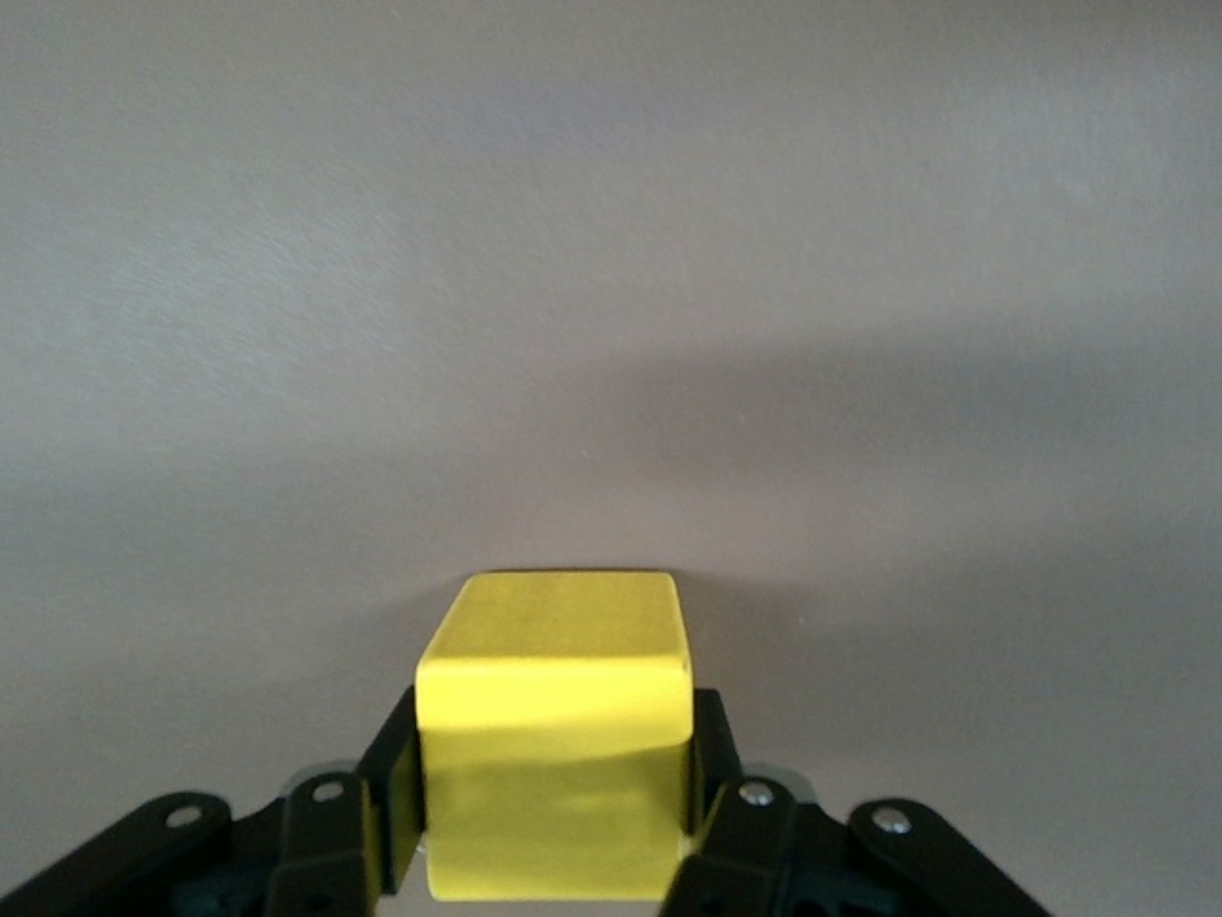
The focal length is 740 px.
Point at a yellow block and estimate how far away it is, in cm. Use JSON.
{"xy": [554, 677], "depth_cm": 12.9}
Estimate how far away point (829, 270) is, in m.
0.17
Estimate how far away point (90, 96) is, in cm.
16.4
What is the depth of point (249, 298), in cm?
17.1
